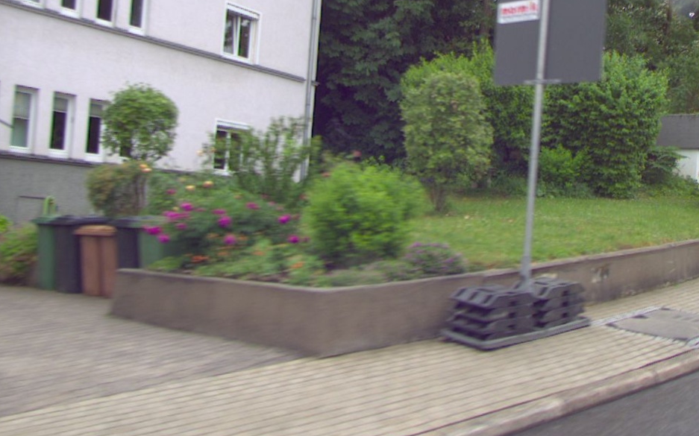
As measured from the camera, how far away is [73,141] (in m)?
16.1

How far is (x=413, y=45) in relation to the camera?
2259 cm

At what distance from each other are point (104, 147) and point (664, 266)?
31.6 ft

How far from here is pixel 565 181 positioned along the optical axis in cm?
1680

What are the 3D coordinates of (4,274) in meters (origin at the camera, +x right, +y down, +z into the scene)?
(-5.22, 0.82, 11.50)

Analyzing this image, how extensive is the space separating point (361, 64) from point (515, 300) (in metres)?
15.6

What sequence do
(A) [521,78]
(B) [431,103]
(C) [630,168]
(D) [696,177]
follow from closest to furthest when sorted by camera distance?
(A) [521,78] < (B) [431,103] < (C) [630,168] < (D) [696,177]

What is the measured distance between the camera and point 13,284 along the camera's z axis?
37.0 ft

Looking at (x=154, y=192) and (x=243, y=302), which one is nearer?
(x=243, y=302)

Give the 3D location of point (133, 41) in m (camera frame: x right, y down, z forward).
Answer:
(-4.92, -3.89, 16.97)

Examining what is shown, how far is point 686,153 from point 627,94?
4.07 metres

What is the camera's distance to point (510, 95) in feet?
50.0

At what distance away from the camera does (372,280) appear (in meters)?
6.62

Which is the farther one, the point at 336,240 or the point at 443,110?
the point at 443,110

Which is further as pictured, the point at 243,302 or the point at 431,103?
the point at 431,103

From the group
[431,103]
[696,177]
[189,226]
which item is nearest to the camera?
[189,226]

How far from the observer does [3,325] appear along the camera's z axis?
24.9 feet

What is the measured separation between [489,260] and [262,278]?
8.12ft

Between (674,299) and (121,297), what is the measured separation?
21.6 feet

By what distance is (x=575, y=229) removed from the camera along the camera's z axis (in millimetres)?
10354

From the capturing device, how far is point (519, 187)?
1673 cm

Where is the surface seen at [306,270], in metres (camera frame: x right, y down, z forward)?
(-0.39, 0.47, 6.98)

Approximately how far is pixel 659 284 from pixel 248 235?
5.69 metres
